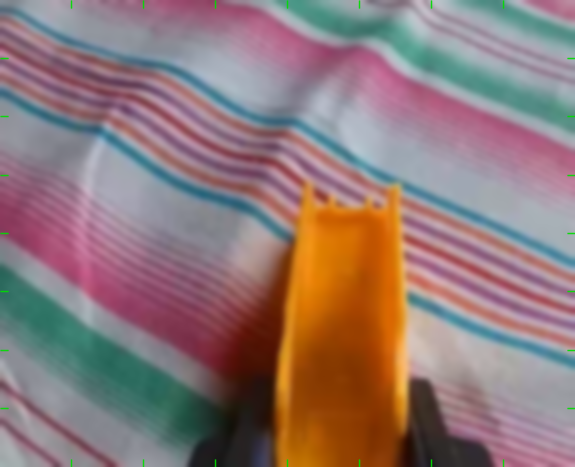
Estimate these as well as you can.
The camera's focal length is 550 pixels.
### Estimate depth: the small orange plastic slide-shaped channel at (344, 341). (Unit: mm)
approx. 114 mm

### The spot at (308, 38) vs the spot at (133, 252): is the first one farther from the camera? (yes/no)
yes

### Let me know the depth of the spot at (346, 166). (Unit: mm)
approx. 150 mm

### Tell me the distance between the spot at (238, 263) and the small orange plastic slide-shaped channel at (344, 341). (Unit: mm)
approx. 36 mm

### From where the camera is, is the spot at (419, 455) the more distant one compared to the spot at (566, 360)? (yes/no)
no

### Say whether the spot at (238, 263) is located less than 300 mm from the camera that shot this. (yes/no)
yes

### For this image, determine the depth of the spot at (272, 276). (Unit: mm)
approx. 134 mm

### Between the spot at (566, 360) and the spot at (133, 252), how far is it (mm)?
approx. 115 mm

